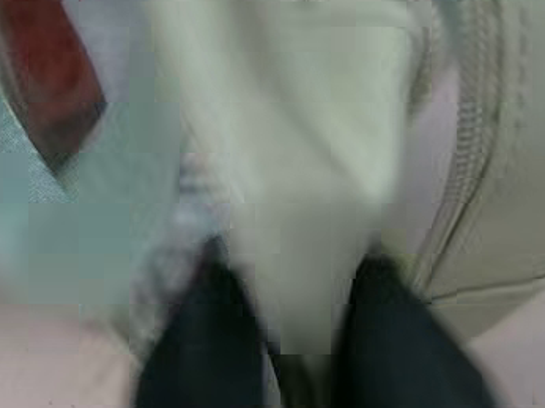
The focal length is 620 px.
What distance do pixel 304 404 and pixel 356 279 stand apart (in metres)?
0.016

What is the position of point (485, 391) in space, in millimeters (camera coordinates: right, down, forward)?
(21, 19, 66)

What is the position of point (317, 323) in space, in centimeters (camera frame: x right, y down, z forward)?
(0.5, 1.3, 7.0)

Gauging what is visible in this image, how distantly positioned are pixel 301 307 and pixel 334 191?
1.3 cm

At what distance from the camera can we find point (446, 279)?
10.1 cm

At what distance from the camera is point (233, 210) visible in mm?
65

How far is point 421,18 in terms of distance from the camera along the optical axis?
0.082 m

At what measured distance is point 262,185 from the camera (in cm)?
6.4

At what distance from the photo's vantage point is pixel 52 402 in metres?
0.183

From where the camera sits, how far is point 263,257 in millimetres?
66

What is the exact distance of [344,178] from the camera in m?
0.068

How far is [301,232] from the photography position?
2.57 inches

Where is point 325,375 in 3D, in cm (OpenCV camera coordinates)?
(0.6, 1.9, 7.2)

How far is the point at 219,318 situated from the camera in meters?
0.068

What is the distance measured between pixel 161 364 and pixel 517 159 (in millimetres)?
62

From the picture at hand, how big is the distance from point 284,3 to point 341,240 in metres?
0.037

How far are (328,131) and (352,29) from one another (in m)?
0.019
